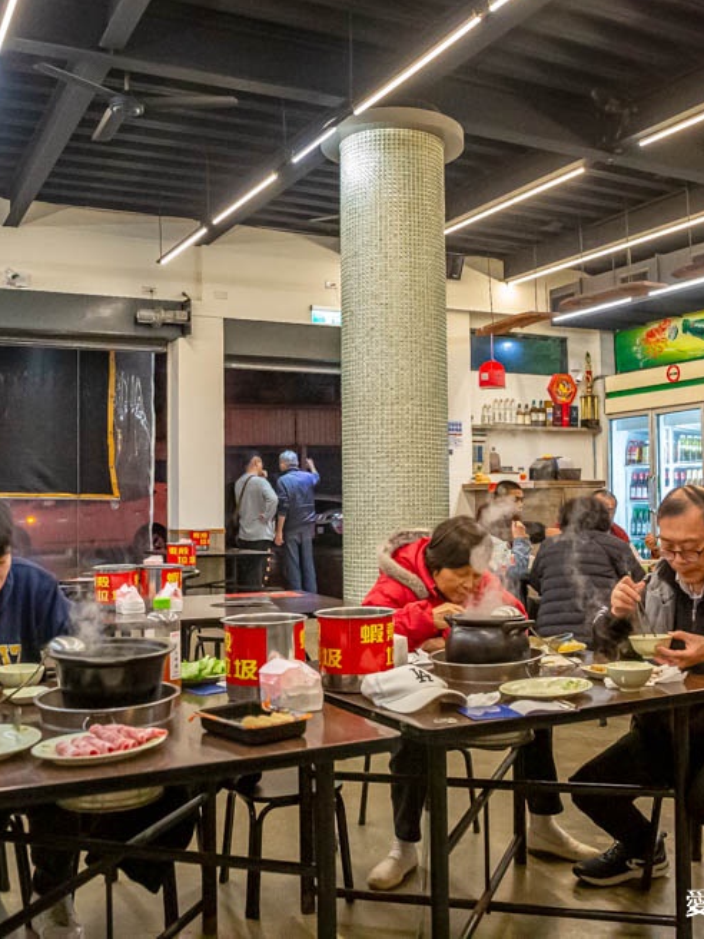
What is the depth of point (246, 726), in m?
1.857
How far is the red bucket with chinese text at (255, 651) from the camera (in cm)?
225.4
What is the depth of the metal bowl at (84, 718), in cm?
193.4
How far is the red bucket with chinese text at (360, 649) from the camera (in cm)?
237.1
